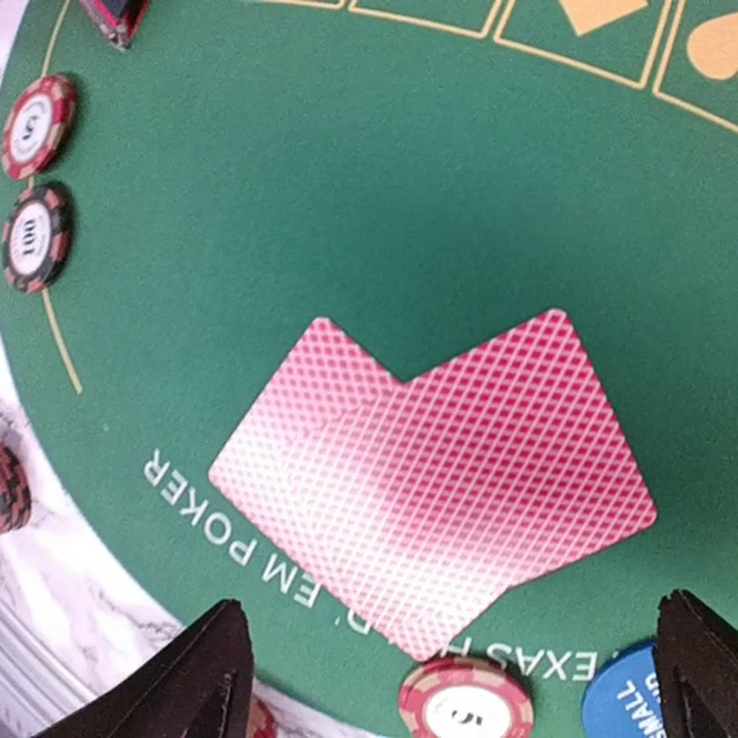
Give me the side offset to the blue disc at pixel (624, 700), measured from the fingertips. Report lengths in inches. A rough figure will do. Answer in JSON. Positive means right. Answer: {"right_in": 2}
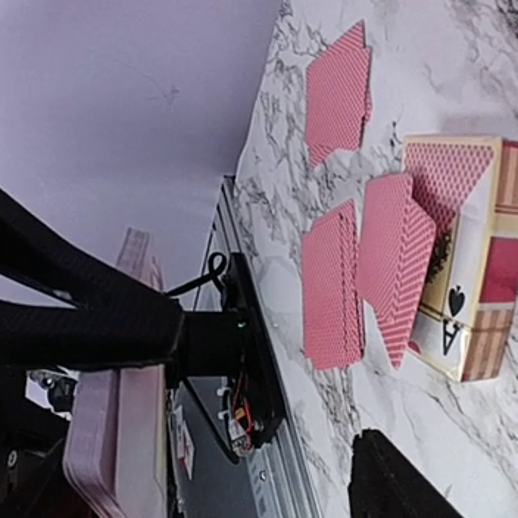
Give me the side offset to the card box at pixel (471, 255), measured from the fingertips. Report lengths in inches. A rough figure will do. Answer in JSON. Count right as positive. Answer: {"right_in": 4}
